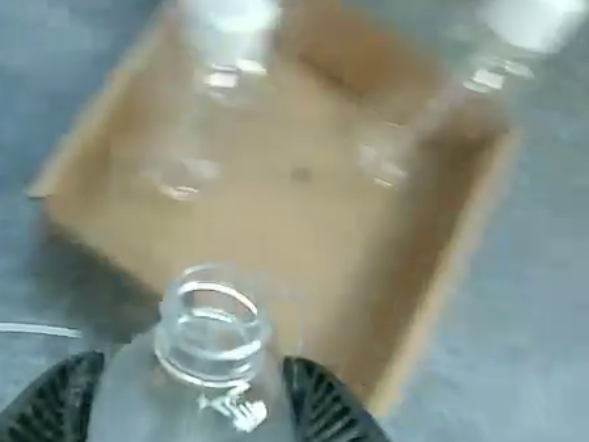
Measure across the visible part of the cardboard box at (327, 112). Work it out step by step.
Actual size ≈ 12.1 cm
Edges: (233, 263), (380, 30)
Apparent size = √((380 - 233)² + (263 - 30)²) = 275 px
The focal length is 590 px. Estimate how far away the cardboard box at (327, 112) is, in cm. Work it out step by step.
Depth = focal length · actual size / apparent size = 590 · 12.1 / 275 = 26.0 cm
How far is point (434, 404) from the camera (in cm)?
26.7
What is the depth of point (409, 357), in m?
0.227
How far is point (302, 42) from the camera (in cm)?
28.5
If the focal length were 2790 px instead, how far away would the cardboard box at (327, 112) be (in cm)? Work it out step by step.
Depth = focal length · actual size / apparent size = 2790 · 12.1 / 275 = 122.8 cm
